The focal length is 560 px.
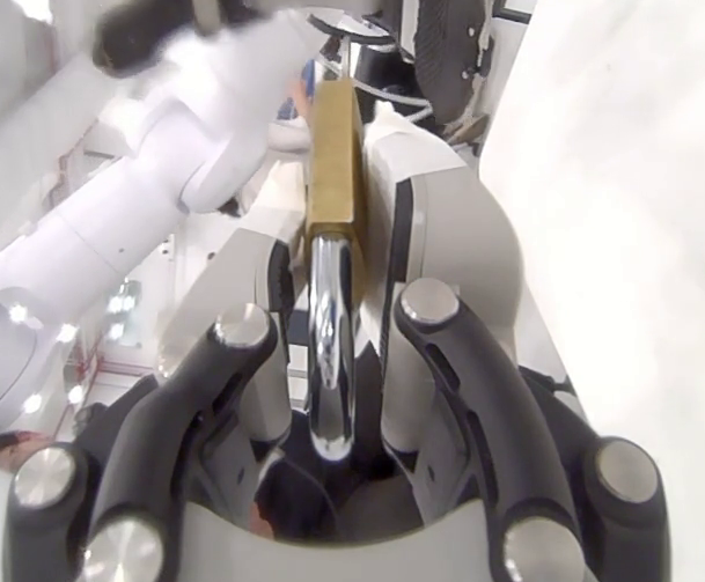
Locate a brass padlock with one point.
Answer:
[333,162]

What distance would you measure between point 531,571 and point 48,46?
5991 millimetres

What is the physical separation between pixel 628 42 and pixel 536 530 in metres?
0.384

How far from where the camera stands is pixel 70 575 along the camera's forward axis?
69 millimetres

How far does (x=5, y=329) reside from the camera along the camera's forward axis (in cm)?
46.9

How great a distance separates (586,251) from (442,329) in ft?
1.124

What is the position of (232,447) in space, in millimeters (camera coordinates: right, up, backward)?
(-17, -21, -81)

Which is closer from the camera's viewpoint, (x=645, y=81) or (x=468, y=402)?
(x=468, y=402)

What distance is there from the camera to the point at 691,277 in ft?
0.948

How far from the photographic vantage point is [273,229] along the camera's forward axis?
0.102 meters

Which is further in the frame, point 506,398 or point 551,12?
point 551,12

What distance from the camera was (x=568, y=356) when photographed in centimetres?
40.7

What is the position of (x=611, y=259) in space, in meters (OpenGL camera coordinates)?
(0.168, 0.020, -0.360)

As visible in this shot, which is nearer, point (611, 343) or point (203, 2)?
point (203, 2)

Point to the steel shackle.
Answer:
(327, 363)

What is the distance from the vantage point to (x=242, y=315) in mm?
86

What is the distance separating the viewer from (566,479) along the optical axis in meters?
0.074

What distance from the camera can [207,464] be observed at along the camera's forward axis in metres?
0.078
